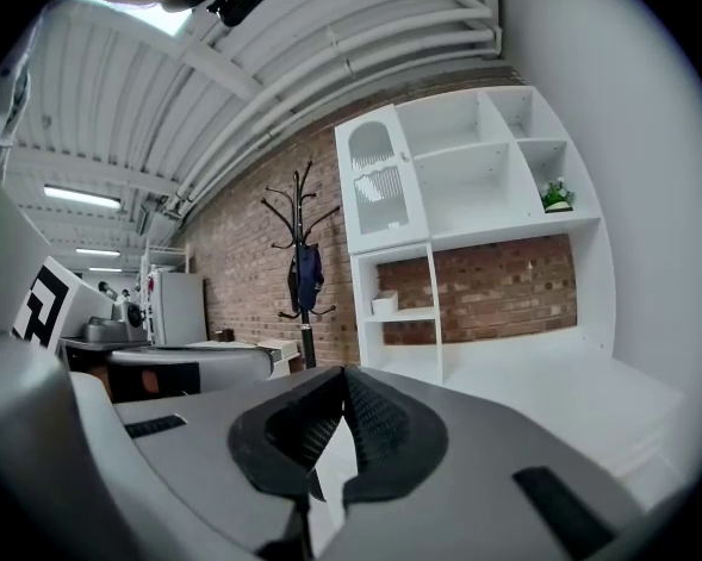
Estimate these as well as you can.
[INFO] lens-to-black coat stand distance (m): 0.778
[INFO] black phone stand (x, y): Not in this picture
